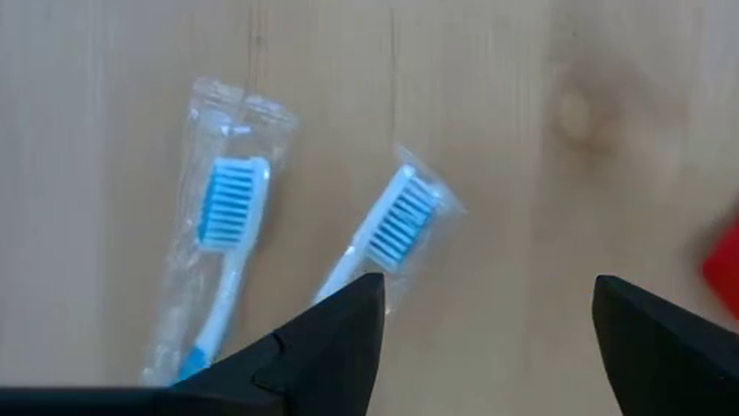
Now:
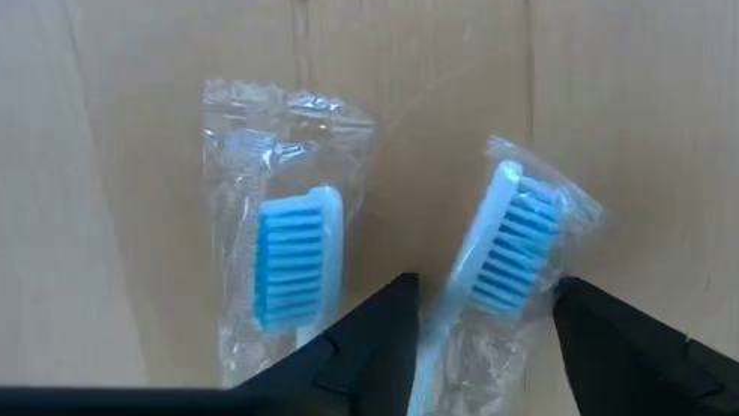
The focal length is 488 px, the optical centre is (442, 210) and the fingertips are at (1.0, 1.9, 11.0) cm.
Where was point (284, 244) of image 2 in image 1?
[226, 189]
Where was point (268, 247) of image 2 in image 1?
[215, 189]
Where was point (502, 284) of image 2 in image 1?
[391, 243]
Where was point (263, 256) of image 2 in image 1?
[210, 194]
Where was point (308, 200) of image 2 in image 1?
[247, 164]
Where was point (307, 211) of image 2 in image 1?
[245, 169]
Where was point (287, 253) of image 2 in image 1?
[227, 195]
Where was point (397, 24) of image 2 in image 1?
[316, 62]
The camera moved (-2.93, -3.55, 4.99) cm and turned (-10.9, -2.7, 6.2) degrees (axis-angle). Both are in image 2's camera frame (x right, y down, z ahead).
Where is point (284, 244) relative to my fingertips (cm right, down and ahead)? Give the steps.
Same point in image 1: (226, 189)
Lens distortion: small
Without the rotation = (226, 189) rotated by (10.9, 2.7, -6.2) degrees = (243, 118)
Parallax in y = 118 - 244 = -126 px
Pixels from centre = 118 - 210 = -92 px
Depth = (focal length * move down - pixels from centre * move ahead) / parallax = (488 * (-3.55) - (-92) * 4.99) / (-126) = (-1732.4 - (-459.08)) / (-126) = -1273.32 / (-126) = 10.1 cm
Right of the camera = (x - centre x) * depth / focal length = (284 - 442) * 10.1 / 488 = -3.3 cm
Down from the camera = (y - centre y) * depth / focal length = (244 - 210) * 10.1 / 488 = 0.7 cm
Offset = (right, down, depth) - fingertips = (-3.3, 0.7, 10.1) - (1.0, 1.9, 11.0) = (-4.3, -1.2, -0.9) cm
If I closed now, would that point be between the fingertips? maybe
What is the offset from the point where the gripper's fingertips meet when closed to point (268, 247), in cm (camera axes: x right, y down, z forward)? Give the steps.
Same point in image 1: (215, 189)
Lens distortion: small
Without the rotation = (215, 189) rotated by (10.9, 2.7, -6.2) degrees = (232, 119)
Parallax in y = 119 - 247 = -128 px
Pixels from centre = 119 - 210 = -91 px
Depth = (focal length * move down - pixels from centre * move ahead) / parallax = (488 * (-3.55) - (-91) * 4.99) / (-128) = (-1732.4 - (-454.09)) / (-128) = -1278.31 / (-128) = 10.0 cm
Right of the camera = (x - centre x) * depth / focal length = (268 - 442) * 10.0 / 488 = -3.6 cm
Down from the camera = (y - centre y) * depth / focal length = (247 - 210) * 10.0 / 488 = 0.8 cm
Offset = (right, down, depth) - fingertips = (-3.6, 0.8, 10.0) - (1.0, 1.9, 11.0) = (-4.6, -1.1, -1.0) cm
If I closed now, would that point be between the fingertips? maybe
